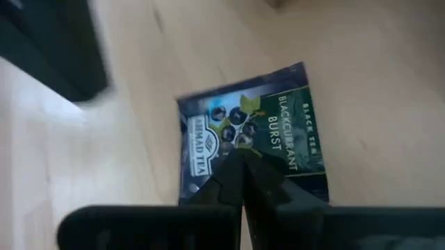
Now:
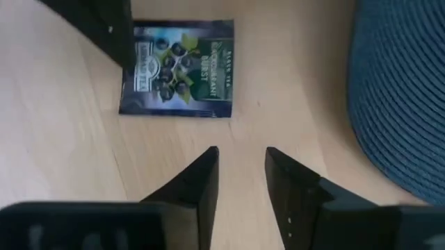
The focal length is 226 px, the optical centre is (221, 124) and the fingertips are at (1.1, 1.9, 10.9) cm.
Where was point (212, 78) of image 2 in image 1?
[288, 145]
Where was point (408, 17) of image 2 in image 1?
out of view
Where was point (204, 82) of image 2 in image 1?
[277, 152]
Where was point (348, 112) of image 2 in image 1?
out of view
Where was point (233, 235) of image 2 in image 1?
out of view
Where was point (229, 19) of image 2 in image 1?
[297, 64]
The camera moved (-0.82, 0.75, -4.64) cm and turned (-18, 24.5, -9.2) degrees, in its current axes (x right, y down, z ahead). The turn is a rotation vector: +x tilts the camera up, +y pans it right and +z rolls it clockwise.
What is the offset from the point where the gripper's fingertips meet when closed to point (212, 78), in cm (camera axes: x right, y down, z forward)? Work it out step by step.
In image 1: (288, 145)
Lens distortion: small
With the camera's turn undone = (288, 145) rotated by (18, -24.5, 9.2) degrees = (191, 75)
Shift in x = 191 - 212 = -21 px
Pixels from centre = 191 - 221 = -30 px
Depth = (focal length * move right - pixels from centre * move ahead) / shift = (226 * (-0.82) - (-30) * (-4.64)) / (-21) = (-185.32 - 139.2) / (-21) = -324.52 / (-21) = 15.5 cm
Right of the camera = (x - centre x) * depth / focal length = (212 - 221) * 15.5 / 226 = -0.6 cm
Down from the camera = (y - centre y) * depth / focal length = (78 - 124) * 15.5 / 226 = -3.2 cm
Offset = (right, down, depth) - fingertips = (-0.6, -3.2, 15.5) - (1.1, 1.9, 10.9) = (-1.7, -5.1, 4.6) cm
Between the fingers? no
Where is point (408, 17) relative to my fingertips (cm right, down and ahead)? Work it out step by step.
In image 1: out of view, so can't triangulate
Depth ~ 16.1 cm
Right of the camera ~ 13.5 cm
Down from the camera ~ -7.8 cm
Offset = (right, down, depth) - fingertips = (13.5, -7.8, 16.1) - (1.1, 1.9, 10.9) = (12.4, -9.7, 5.2) cm
Between the fingers? no
